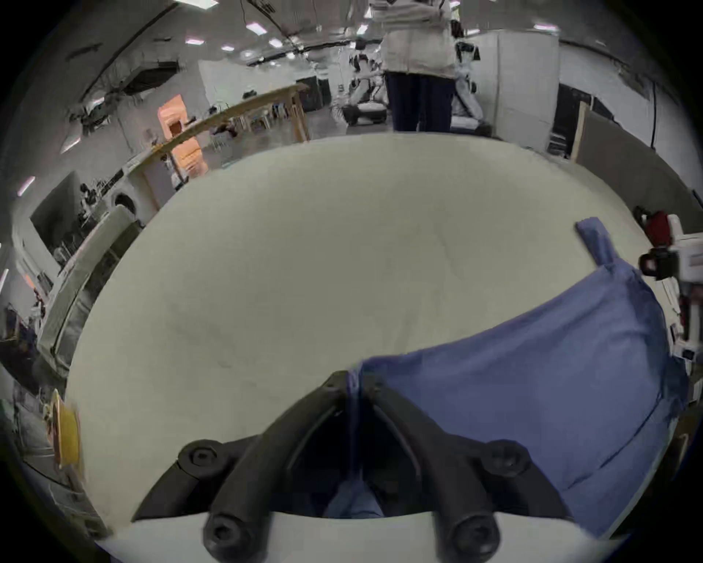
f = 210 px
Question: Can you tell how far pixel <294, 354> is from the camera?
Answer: That's 17.5 centimetres.

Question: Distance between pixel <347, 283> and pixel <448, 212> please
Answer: Estimated: 19.5 centimetres.

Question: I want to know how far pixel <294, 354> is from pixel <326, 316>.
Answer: About 4.7 centimetres.

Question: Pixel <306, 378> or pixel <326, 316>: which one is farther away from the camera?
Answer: I'd go with pixel <326, 316>.

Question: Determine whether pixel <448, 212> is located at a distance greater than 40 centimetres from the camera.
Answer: No

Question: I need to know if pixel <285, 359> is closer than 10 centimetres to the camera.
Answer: No

